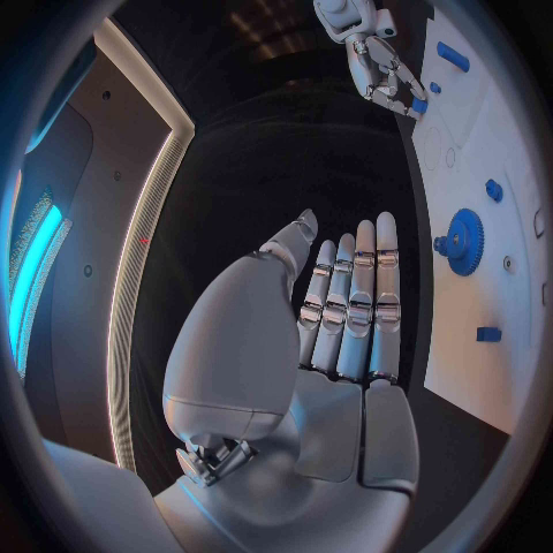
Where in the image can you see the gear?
[464, 242]

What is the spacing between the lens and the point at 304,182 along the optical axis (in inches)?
20.76

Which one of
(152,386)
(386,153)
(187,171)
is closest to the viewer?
(386,153)

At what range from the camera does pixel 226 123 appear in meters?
0.862

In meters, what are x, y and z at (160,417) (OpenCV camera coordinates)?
(-0.612, 0.581, 0.553)

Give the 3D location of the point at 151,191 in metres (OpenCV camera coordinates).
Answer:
(-0.969, -0.522, 0.897)

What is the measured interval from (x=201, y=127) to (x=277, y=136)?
0.946 meters

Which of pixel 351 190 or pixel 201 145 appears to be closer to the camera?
pixel 351 190

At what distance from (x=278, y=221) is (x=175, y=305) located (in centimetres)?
56.6

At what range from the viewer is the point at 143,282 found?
83.4 centimetres

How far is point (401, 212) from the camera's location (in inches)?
16.58

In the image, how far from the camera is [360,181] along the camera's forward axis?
0.452m

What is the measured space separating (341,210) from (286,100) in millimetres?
714

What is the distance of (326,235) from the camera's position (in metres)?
0.460

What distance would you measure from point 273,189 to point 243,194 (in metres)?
0.140

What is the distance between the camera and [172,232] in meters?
0.791

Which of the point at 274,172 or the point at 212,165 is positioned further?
the point at 212,165

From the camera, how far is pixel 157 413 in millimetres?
566
